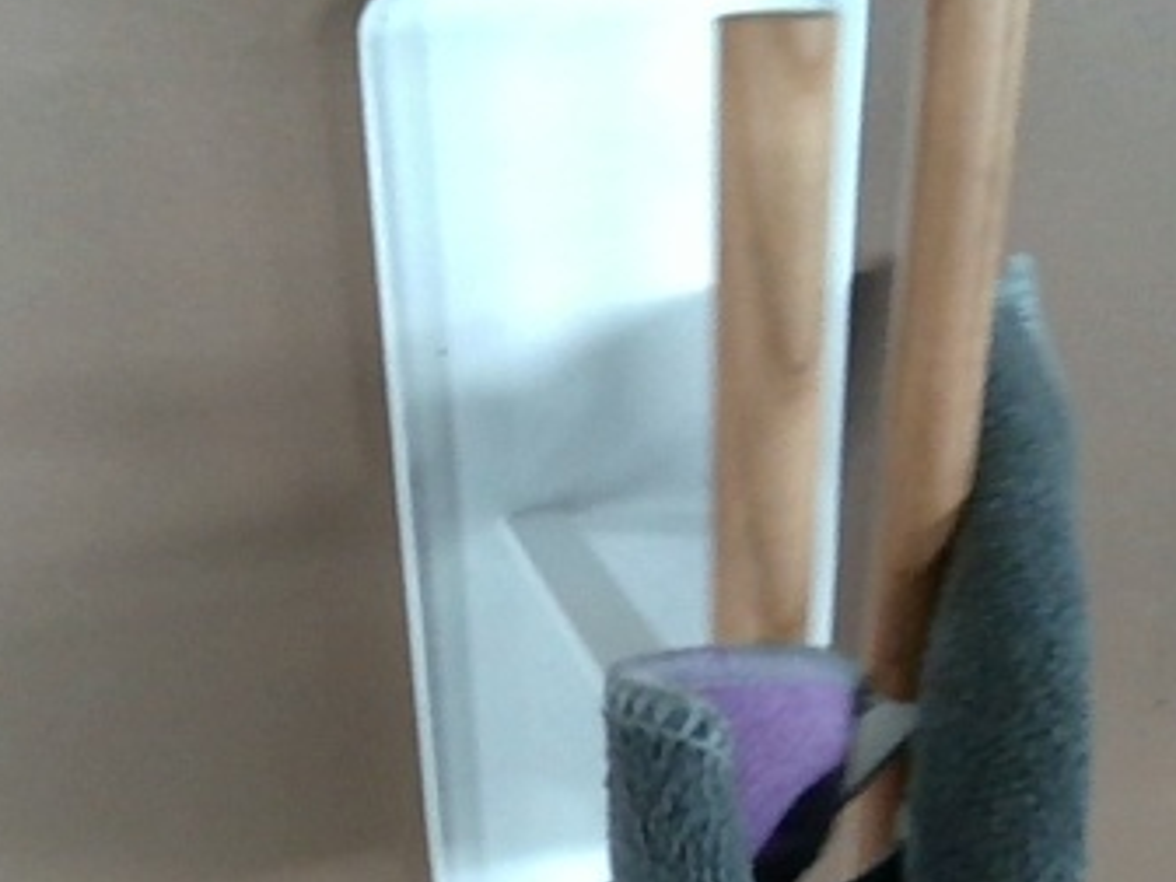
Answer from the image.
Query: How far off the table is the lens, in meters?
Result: around 0.292 metres
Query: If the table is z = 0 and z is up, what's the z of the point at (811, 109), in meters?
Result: around 0.131 metres
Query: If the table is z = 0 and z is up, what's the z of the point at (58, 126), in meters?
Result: around 0.000 metres
